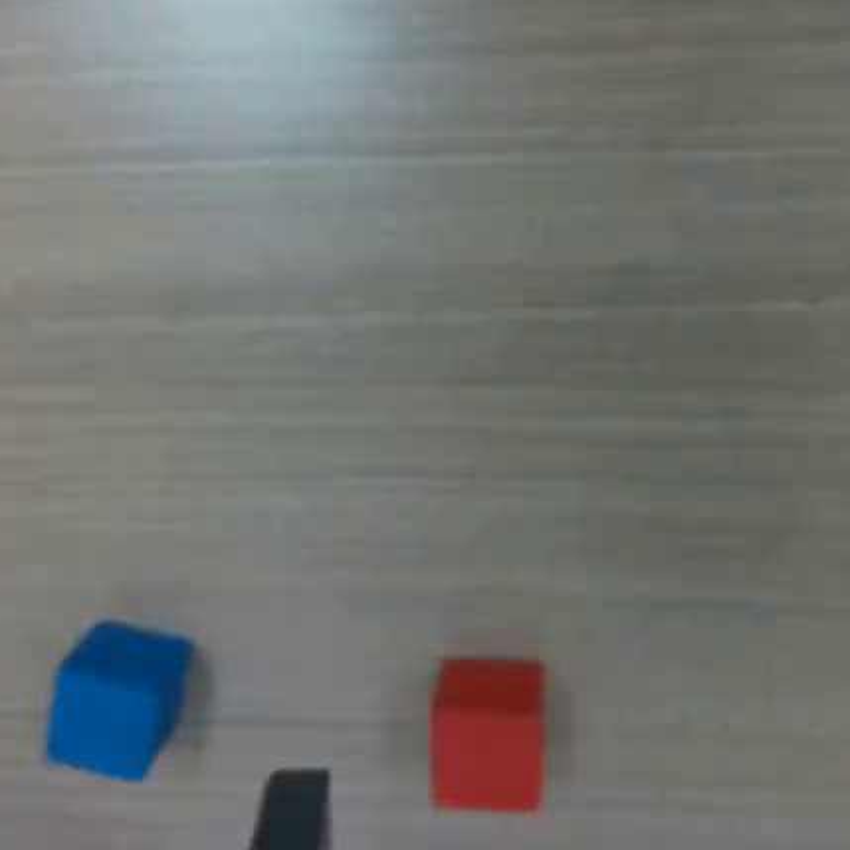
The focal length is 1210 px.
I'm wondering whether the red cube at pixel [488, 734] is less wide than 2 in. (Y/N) Y
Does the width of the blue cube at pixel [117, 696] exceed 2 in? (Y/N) N
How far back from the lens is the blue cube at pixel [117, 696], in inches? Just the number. 11.4
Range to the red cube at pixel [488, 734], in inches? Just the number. 11.0
